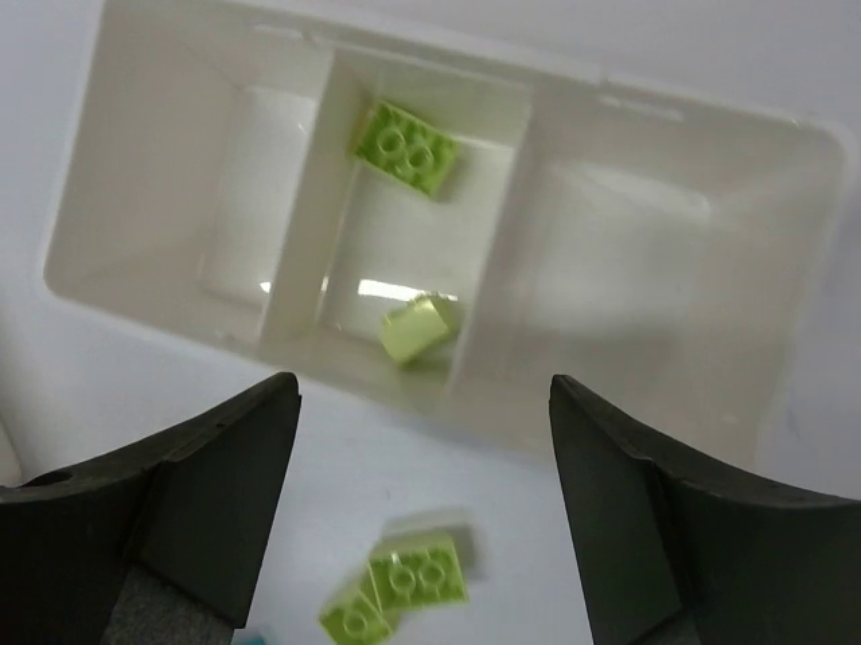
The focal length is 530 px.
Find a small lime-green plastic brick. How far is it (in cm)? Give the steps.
Location: (417, 574)
Edge pixels: (372, 580), (459, 565)
Size in the image = √((459 − 372)² + (580 − 565)²) = 88 px
Actual size ≈ 4.7 cm
Depth = focal length × actual size ÷ size in the image = 530 × 4.7 ÷ 88 = 28.3 cm
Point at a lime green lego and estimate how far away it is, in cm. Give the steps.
Location: (398, 144)
Edge pixels: (365, 125), (449, 171)
Size in the image = √((449 − 365)² + (171 − 125)²) = 96 px
Actual size ≈ 4.9 cm
Depth = focal length × actual size ÷ size in the image = 530 × 4.9 ÷ 96 = 27.1 cm
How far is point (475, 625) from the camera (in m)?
0.289
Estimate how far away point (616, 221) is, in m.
0.270
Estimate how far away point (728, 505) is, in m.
0.058
